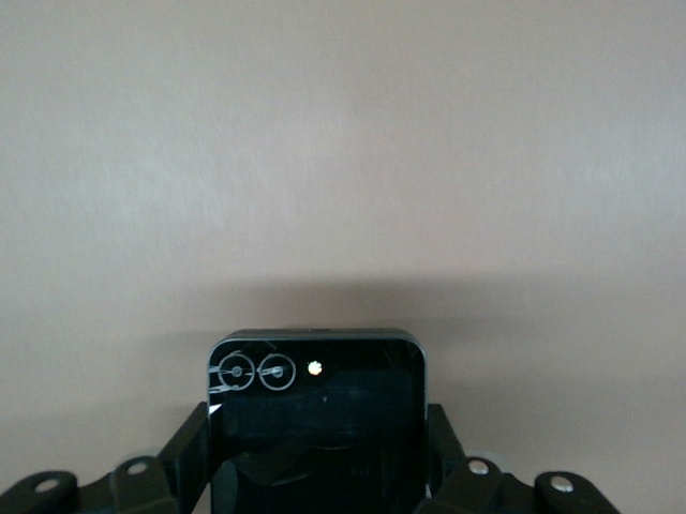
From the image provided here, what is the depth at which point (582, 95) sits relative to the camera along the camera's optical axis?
0.615 feet

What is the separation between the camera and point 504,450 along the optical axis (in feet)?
0.64

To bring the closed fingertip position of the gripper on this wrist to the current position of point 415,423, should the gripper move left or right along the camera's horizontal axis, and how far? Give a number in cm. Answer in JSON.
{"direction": "right", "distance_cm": 3.3}

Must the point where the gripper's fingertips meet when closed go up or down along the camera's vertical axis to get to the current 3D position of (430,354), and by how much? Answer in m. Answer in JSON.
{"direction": "up", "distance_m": 0.020}

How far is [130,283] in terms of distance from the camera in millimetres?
175

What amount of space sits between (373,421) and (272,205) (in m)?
0.10

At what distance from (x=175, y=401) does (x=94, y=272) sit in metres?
0.07

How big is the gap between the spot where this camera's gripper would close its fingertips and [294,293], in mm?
53

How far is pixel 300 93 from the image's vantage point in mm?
175

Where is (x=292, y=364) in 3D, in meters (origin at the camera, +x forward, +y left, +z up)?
(0.132, 0.017, -0.033)

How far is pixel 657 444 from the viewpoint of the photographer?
20.3 centimetres

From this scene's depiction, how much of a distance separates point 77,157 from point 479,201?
0.565 feet

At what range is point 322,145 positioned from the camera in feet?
0.58

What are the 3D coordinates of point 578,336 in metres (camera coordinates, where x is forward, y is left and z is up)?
(0.196, -0.110, -0.036)

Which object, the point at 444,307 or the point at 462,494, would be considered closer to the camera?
the point at 462,494

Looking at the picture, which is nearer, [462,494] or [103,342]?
[462,494]

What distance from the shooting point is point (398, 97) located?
0.18 metres

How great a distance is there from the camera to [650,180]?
194 mm

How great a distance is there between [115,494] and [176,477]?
20 mm

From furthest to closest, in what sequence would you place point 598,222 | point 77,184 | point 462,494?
point 598,222
point 77,184
point 462,494

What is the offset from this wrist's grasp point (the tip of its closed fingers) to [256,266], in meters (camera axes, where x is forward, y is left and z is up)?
(0.014, 0.028, 0.060)

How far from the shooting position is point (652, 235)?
19.6 centimetres

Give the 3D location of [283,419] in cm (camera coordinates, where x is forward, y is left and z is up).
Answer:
(13.2, 2.0, -5.0)

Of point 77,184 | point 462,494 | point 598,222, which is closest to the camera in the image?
point 462,494

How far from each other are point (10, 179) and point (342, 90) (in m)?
0.14

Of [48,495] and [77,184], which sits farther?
[77,184]

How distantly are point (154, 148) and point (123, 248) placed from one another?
0.145 feet
